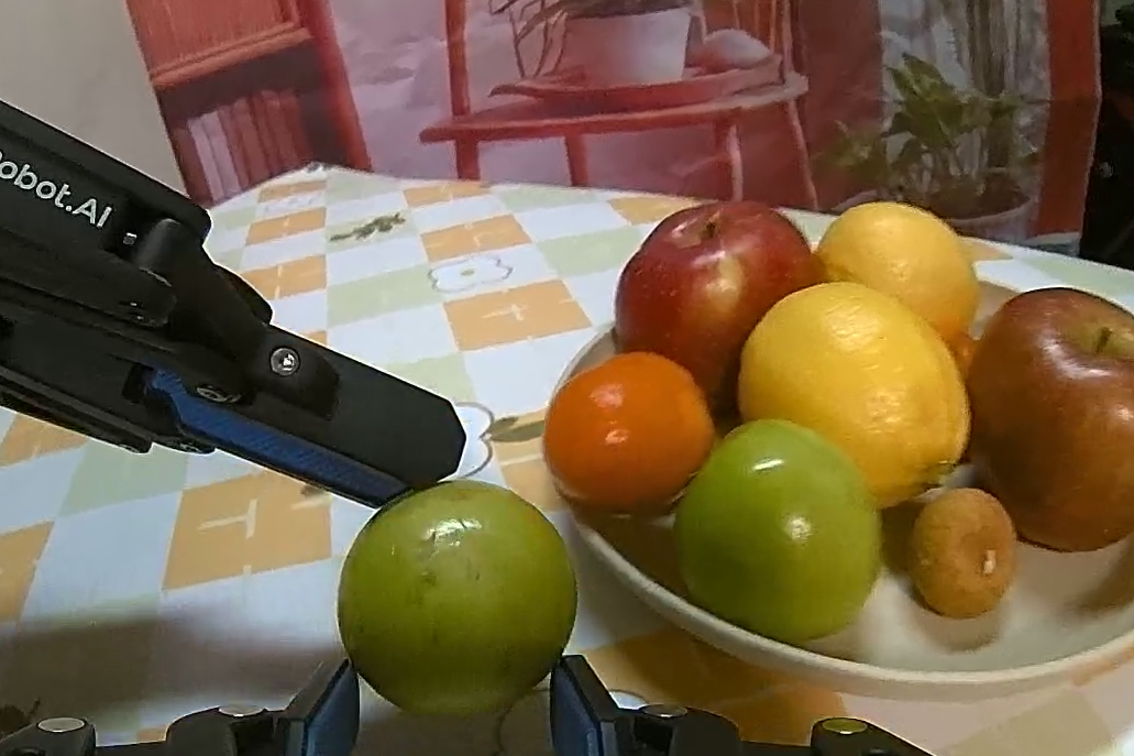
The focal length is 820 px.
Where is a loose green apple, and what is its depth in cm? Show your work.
Position in the image: (457, 598)
Opposite edges: (338, 597), (576, 597)
Size in the image = 576 - 338 = 238 px
True size ~ 3.8 cm
Distance = focal length * true size / size in the image = 820 * 3.8 / 238 = 13.1 cm
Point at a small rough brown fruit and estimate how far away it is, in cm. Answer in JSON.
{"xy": [962, 554], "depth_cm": 15.4}
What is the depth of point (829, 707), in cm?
16.0
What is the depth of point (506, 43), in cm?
79.1
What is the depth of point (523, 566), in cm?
12.5
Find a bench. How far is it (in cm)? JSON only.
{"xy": [602, 111], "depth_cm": 84.1}
